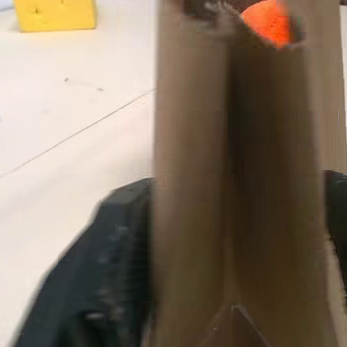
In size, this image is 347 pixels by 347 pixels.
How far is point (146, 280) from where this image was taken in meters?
0.072

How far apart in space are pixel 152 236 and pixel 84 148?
0.241 meters

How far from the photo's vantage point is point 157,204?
0.075 metres

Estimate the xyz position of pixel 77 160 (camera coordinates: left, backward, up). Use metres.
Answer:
(0.070, -0.295, 0.010)

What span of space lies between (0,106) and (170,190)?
341 millimetres

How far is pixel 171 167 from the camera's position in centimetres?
7.3

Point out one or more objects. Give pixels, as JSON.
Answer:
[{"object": "orange toy", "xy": [270, 21]}]

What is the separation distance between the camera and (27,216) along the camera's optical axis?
0.806 feet

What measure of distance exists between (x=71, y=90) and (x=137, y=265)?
347mm

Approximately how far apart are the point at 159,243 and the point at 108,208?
0.012 metres

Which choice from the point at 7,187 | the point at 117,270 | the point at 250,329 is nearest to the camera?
the point at 117,270

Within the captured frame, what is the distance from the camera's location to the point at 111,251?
0.066 m

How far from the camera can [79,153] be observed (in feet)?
0.992

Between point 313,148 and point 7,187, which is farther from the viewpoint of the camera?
point 7,187

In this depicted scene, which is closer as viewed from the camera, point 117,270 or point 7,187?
point 117,270

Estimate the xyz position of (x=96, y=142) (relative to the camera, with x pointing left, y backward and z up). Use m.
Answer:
(0.059, -0.313, 0.024)

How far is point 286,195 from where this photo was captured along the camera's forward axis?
0.081m

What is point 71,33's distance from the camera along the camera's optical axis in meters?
0.530
